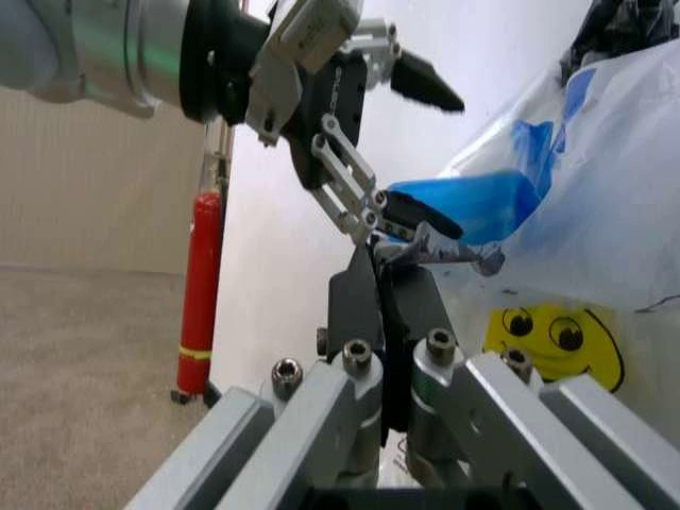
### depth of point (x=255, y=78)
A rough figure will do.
212 mm or so.

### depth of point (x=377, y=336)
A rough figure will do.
99 mm or so.

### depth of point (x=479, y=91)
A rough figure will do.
434 mm or so.

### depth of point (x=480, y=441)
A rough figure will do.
74 mm or so.

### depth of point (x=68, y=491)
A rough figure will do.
584 mm or so.

